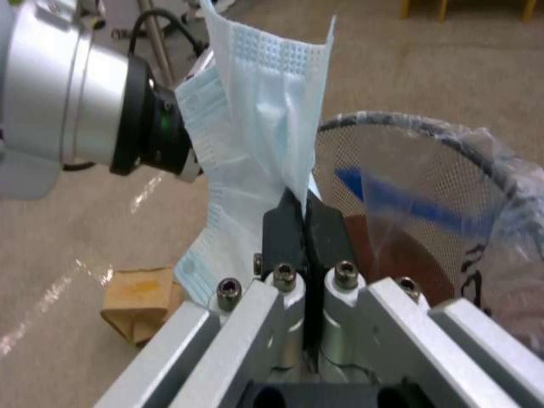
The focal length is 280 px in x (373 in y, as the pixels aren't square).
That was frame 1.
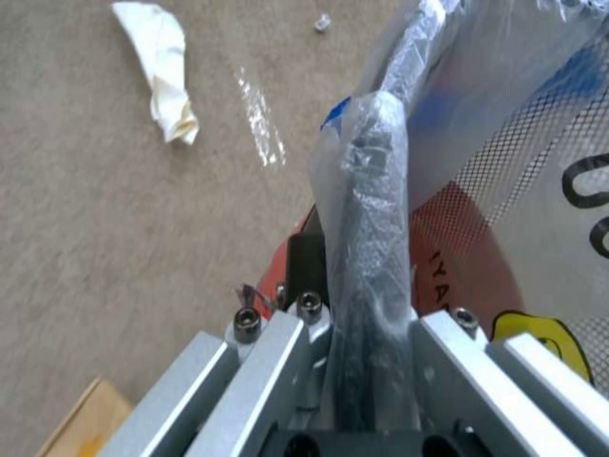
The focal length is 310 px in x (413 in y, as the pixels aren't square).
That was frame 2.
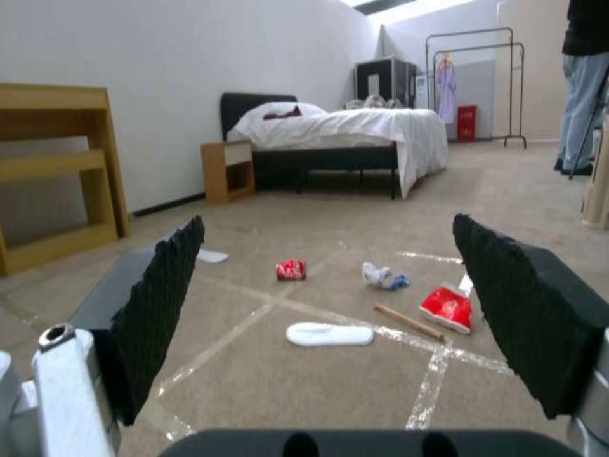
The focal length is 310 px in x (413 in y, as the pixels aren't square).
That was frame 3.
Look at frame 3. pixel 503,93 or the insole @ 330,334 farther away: Pixel 503,93
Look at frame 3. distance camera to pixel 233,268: 155 cm
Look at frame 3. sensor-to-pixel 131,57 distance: 268 cm
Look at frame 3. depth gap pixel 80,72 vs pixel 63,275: 71 cm
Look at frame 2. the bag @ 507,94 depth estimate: 15 cm
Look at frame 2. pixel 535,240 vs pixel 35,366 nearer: Pixel 535,240
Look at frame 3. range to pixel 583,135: 266 cm
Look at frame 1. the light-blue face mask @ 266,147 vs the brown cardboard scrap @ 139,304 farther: The brown cardboard scrap
